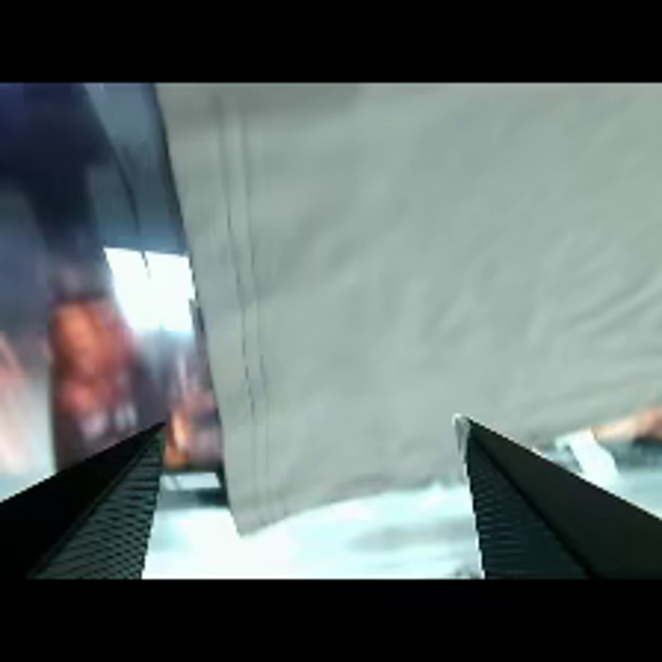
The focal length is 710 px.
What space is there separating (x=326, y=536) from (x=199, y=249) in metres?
0.274

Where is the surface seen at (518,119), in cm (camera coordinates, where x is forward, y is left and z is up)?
(23.1, -6.8, 7.2)

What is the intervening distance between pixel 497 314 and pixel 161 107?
182 mm

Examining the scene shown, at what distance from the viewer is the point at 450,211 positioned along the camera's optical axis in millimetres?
254

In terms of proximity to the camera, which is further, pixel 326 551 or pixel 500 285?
pixel 326 551

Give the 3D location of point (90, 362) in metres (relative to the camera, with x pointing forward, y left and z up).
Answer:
(0.261, 0.080, -0.007)

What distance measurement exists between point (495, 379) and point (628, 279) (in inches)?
3.11

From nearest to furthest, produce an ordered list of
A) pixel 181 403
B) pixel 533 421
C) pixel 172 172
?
pixel 172 172
pixel 181 403
pixel 533 421

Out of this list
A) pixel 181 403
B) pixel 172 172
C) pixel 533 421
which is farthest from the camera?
pixel 533 421

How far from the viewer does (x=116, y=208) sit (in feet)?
0.696

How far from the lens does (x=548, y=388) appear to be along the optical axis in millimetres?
386

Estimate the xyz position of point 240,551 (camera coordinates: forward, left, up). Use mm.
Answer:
(434, 41, -128)

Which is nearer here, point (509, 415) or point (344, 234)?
point (344, 234)

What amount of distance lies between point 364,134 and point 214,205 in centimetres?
5.1

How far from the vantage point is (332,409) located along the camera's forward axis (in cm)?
33.6

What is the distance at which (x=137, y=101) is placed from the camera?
7.40 inches

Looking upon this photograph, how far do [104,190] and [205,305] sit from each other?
6.2 cm

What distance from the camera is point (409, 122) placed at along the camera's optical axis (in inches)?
8.61

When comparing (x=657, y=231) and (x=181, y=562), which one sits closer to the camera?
(x=657, y=231)

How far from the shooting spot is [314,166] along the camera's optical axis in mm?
221

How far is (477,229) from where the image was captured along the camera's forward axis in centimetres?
26.6

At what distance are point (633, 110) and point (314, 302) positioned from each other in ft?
0.425

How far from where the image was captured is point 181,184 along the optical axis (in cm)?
21.2
